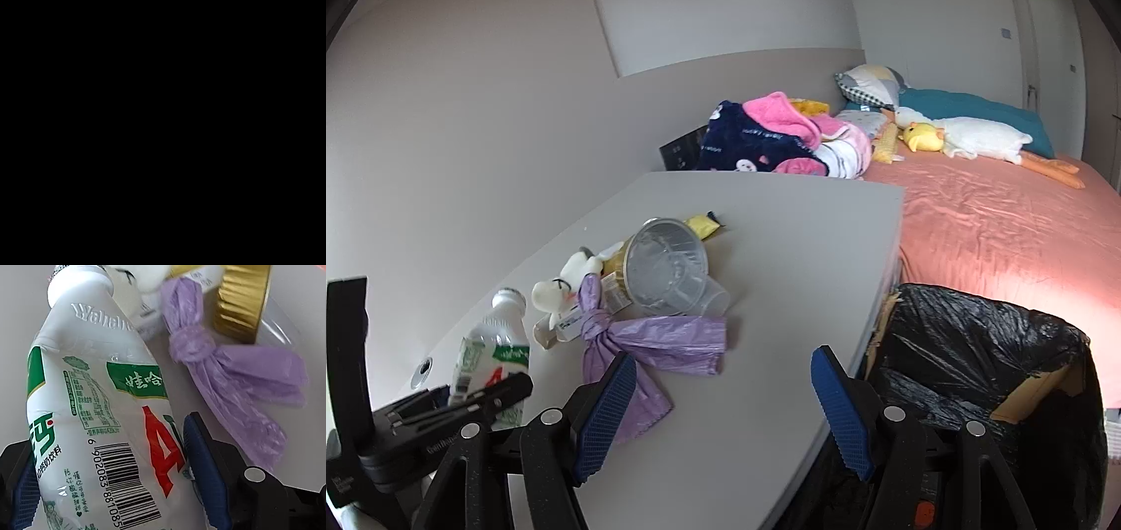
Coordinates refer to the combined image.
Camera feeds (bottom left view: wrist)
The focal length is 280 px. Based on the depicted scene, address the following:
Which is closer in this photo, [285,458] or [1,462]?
[1,462]

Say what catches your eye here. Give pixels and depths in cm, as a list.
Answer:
- white plastic drink bottle [108, 426]: 8.9 cm

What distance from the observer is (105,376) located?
102 millimetres

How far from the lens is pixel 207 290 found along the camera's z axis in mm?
220

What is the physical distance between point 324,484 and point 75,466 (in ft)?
0.613

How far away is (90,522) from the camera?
7.6 centimetres

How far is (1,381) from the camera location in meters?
0.162

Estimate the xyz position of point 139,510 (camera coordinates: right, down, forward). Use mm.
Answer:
(-6, 34, 81)

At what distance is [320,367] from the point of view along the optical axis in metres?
0.251

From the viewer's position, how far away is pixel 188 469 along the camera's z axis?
10.2cm

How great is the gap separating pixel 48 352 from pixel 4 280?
0.175m

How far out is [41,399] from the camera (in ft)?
0.286

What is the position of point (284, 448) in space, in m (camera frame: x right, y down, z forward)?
(0.089, 0.039, 0.192)

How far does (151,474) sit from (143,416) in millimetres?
23

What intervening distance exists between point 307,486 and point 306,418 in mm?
57

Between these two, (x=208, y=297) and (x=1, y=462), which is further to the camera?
(x=208, y=297)

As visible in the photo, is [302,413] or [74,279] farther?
[302,413]

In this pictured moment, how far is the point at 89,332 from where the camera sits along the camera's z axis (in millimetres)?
105
